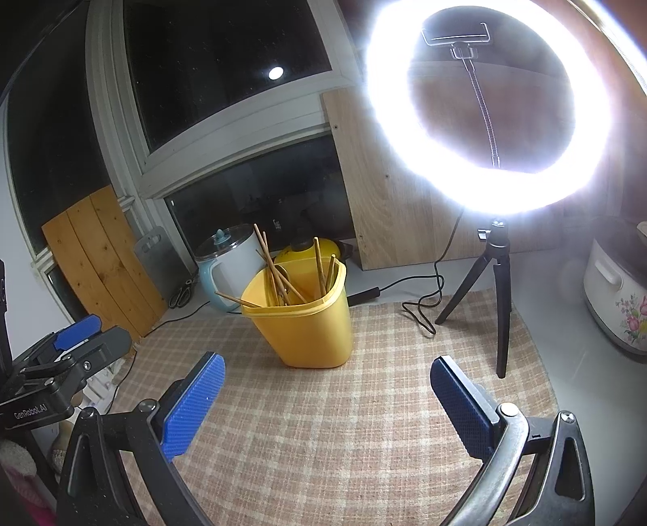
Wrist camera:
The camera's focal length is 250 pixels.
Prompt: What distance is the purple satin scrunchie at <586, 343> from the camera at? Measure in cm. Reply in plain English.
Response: The camera can't see the purple satin scrunchie from here.

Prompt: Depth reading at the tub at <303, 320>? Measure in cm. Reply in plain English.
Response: The distance between the lens and the tub at <303, 320> is 30.4 cm.

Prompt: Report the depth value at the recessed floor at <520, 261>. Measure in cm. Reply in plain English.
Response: I don't see the recessed floor anywhere in the frame.

